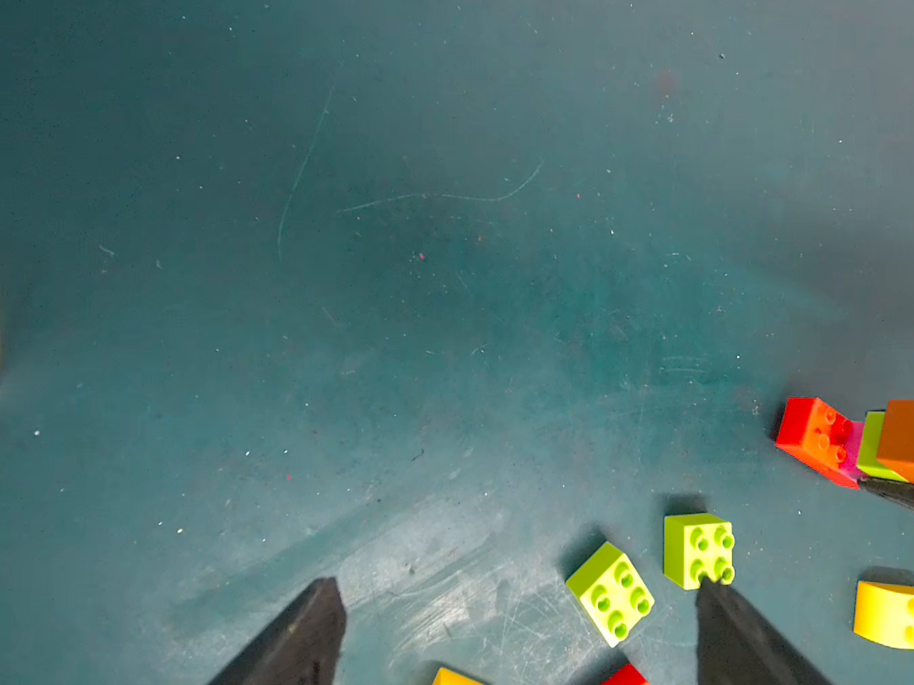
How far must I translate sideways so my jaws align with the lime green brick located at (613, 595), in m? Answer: My estimate is 0.046 meters right.
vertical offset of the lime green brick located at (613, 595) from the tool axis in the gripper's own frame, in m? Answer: It's 0.119 meters down in the gripper's frame.
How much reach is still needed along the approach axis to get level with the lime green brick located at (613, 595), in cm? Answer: The lime green brick located at (613, 595): 9.2 centimeters.
